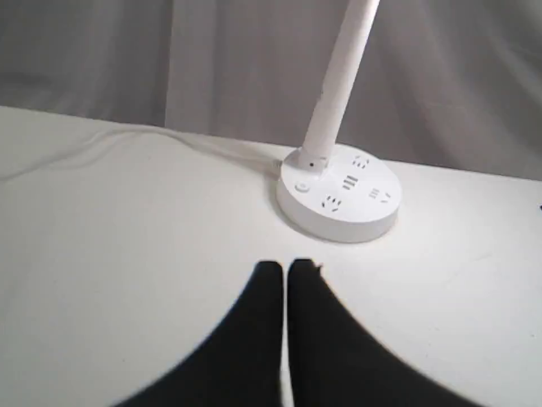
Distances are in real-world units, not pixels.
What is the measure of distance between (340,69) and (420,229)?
8.37 inches

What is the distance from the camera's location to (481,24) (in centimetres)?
136.3

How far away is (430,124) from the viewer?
5.050 feet

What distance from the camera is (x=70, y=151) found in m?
0.60

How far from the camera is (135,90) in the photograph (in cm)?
136.5

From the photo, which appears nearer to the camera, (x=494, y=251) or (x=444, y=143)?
(x=494, y=251)

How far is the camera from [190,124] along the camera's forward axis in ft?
4.62

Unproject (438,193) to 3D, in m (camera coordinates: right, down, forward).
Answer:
(0.216, -0.014, 0.652)

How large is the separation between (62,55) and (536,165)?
4.750ft

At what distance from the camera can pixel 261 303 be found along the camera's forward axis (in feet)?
0.31

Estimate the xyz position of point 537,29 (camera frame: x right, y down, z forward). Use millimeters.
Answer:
(727, -473, 1363)

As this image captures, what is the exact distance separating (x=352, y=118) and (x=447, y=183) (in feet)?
2.85

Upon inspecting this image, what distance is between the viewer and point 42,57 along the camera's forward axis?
4.465 feet

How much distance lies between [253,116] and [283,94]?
0.11m

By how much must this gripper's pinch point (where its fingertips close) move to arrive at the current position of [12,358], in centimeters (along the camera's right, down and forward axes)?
(-20.3, 9.7, 28.4)

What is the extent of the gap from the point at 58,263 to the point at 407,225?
1.230 ft

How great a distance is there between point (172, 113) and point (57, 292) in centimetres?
99.6

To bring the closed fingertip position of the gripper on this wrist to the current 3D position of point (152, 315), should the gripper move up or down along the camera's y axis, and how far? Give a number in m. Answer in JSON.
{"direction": "down", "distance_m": 0.075}

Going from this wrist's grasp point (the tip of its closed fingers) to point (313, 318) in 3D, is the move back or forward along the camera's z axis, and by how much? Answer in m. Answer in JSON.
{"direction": "back", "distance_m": 0.034}

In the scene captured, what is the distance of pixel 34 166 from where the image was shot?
0.58m

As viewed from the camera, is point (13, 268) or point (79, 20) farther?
point (79, 20)

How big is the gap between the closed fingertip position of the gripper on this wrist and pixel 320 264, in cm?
40.9

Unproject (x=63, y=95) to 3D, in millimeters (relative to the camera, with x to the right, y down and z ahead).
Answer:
(-580, -303, 1424)

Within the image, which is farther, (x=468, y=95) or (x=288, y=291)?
(x=468, y=95)

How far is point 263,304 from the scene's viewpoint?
9.4cm

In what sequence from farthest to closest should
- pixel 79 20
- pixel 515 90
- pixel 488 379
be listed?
pixel 515 90
pixel 79 20
pixel 488 379

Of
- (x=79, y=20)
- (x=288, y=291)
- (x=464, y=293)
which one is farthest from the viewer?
(x=79, y=20)
